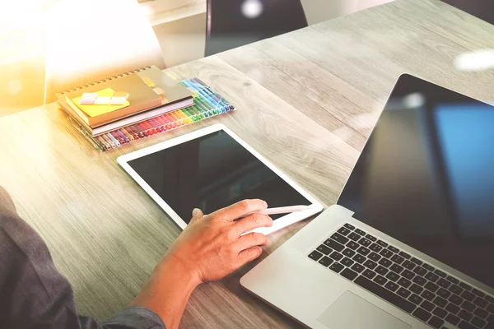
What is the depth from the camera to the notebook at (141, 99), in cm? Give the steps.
Edges: (72, 115), (179, 82)
Actual size parallel to the image plane ≈ 26.4 cm
Size in pixels = √((179 − 72)² + (115 − 82)²) = 112 px
Focal length ≈ 630 px
Depth = focal length × actual size / size in pixels = 630 × 26.4 / 112 = 148.5 cm
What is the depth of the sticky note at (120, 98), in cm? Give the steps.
Edges: (110, 98), (128, 98)
Actual size parallel to the image plane ≈ 3.9 cm
Size in pixels = 128 − 110 = 18 px
Depth = focal length × actual size / size in pixels = 630 × 3.9 / 18 = 136.5 cm
